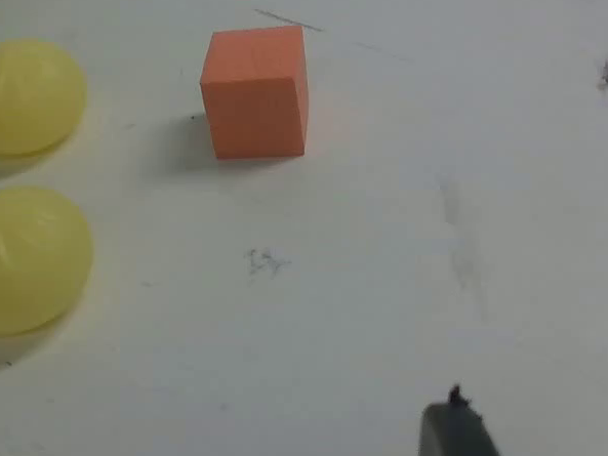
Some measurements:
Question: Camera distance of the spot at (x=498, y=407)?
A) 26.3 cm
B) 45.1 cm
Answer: A) 26.3 cm

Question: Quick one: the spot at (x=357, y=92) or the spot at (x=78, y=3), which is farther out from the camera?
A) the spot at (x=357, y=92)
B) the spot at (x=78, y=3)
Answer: B) the spot at (x=78, y=3)

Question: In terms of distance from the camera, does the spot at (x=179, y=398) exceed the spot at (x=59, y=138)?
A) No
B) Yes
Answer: A) No

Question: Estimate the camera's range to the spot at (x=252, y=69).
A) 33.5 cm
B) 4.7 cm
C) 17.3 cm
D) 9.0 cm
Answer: A) 33.5 cm

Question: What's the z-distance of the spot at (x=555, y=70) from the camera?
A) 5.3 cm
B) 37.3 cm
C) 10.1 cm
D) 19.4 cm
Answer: B) 37.3 cm

